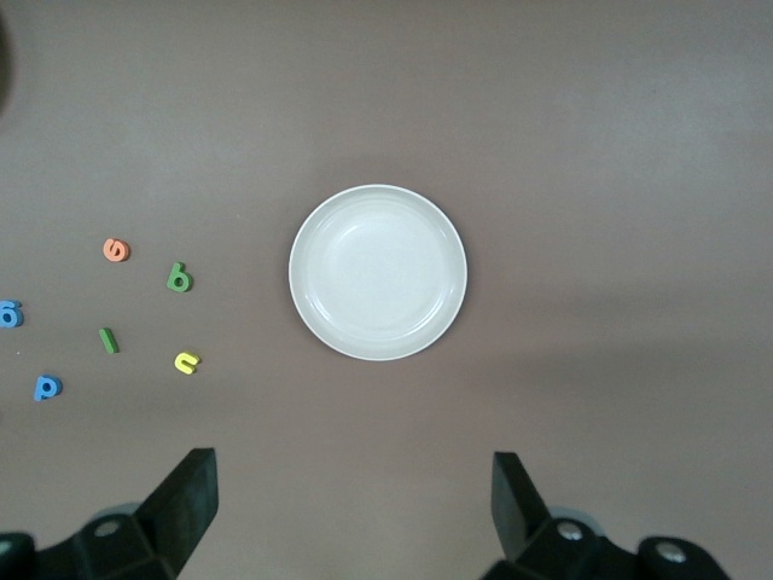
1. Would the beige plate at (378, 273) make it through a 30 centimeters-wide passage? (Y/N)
Y
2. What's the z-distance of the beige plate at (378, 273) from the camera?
approximately 54.1 centimeters
